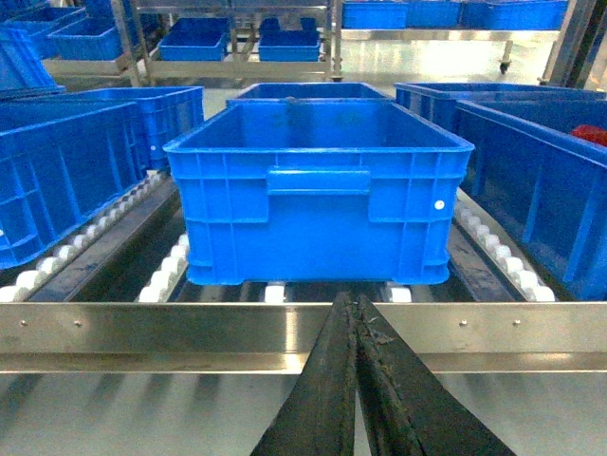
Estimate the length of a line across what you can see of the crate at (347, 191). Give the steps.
True size ≈ 28.9 cm
Opposite edges: (180, 192), (455, 191)
Size in the image = √((455 - 180)² + (192 - 191)²) = 275 px
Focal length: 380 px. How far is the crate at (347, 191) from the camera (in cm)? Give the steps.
Depth = focal length × true size / size in the image = 380 × 28.9 / 275 = 39.9 cm
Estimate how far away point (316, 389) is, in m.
0.068
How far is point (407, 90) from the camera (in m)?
0.923
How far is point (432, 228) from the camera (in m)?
0.408
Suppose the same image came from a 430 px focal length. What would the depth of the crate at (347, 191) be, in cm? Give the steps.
Depth = focal length × true size / size in the image = 430 × 28.9 / 275 = 45.2 cm
